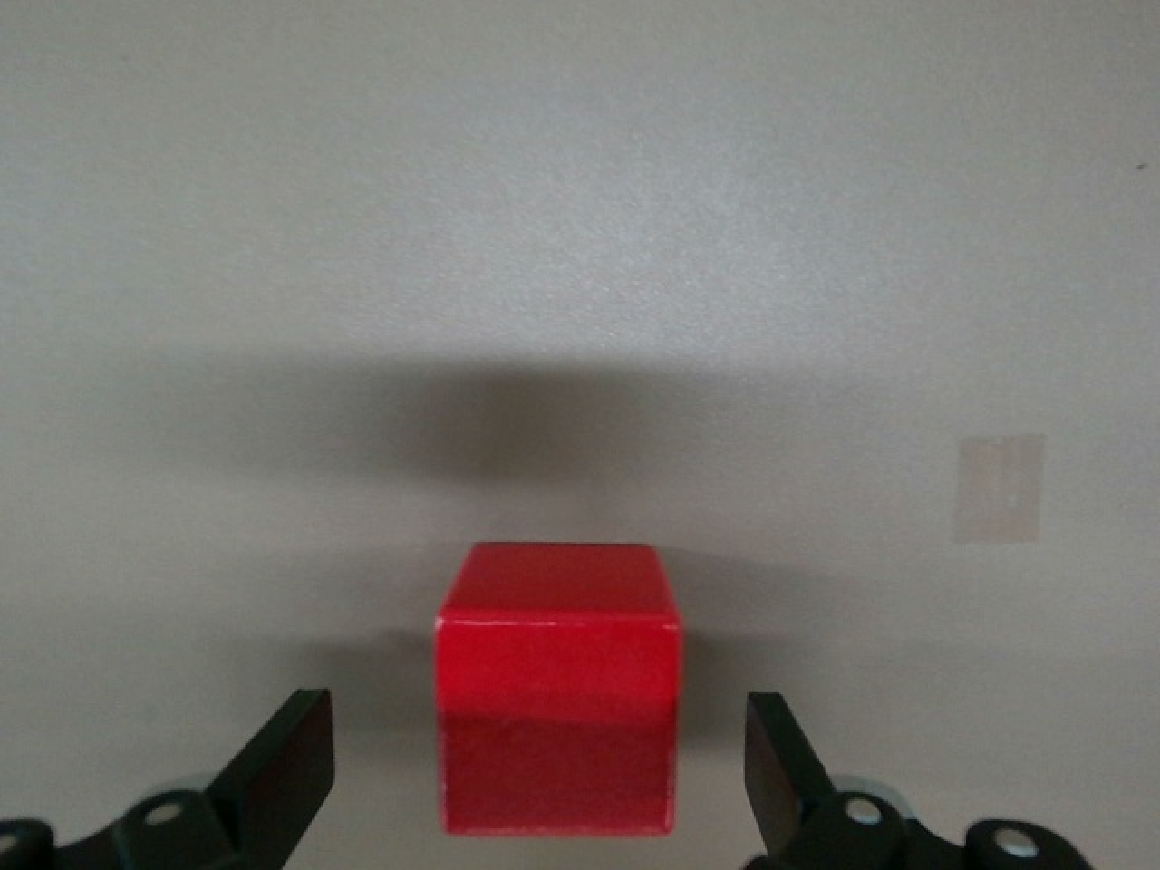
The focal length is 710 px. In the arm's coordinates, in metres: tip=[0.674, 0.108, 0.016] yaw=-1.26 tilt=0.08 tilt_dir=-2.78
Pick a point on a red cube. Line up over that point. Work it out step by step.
Red cube: pixel (557, 698)
Spot straight below the gripper: (541, 708)
Gap right in the image ≈ 0.005 m
Gap up in the image ≈ 0.013 m
Image right, in the arm's axes = (cos(yaw), sin(yaw)) = (cos(-1.26), sin(-1.26)) = (0.306, -0.952)
Image up, in the arm's axes = (-sin(yaw), cos(yaw)) = (0.952, 0.306)
Move = gap right × image right + gap up × image up = 0.005 × (0.306, -0.952) + 0.013 × (0.952, 0.306) = (0.014, -0.001) m
New position = tip + move = (0.674, 0.108) + (0.014, -0.001) = (0.688, 0.107) m
Distance to move = √(0.014² + (-0.001)²) = 0.014 m
Lined up before moving (within 0.02 m)? 0.014 < 0.02, so yes
